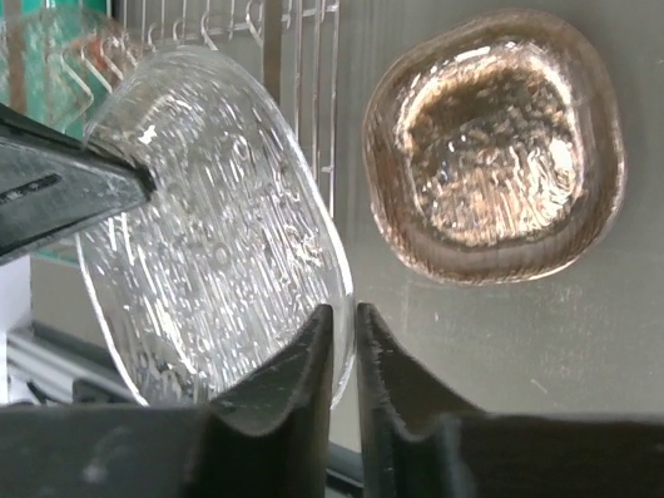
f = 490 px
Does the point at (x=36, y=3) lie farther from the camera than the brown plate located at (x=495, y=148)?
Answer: Yes
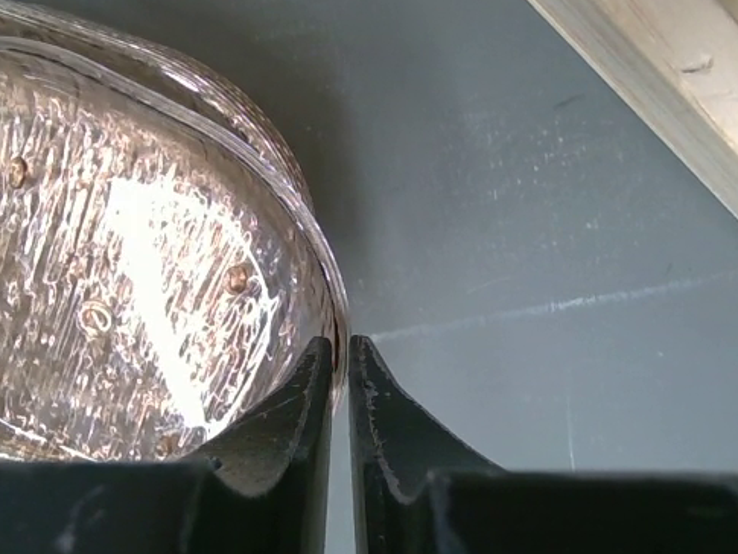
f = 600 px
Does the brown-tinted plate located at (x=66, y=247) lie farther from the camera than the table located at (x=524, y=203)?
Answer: No
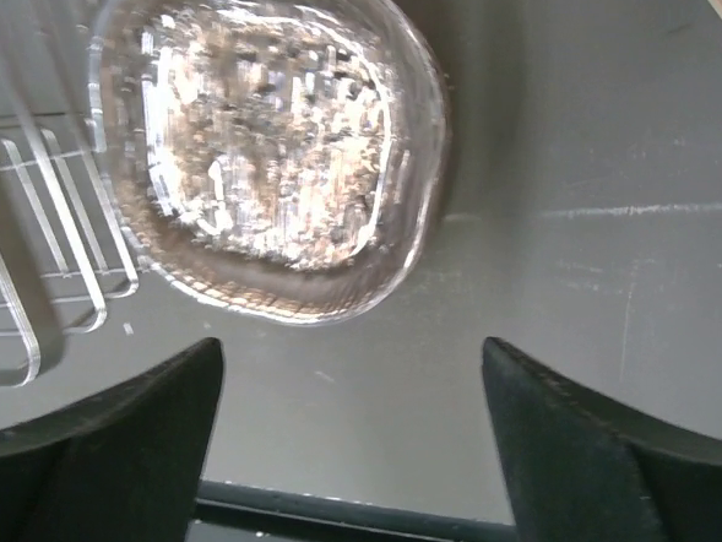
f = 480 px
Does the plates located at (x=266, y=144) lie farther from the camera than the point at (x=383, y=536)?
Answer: No
